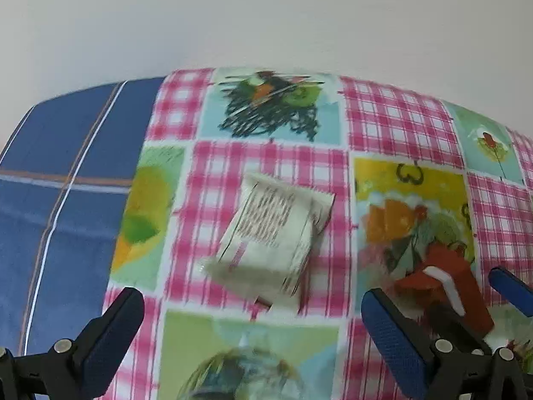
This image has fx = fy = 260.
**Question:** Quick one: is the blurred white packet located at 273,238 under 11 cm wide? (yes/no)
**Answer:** yes

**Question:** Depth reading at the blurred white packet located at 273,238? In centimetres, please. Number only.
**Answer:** 15.5

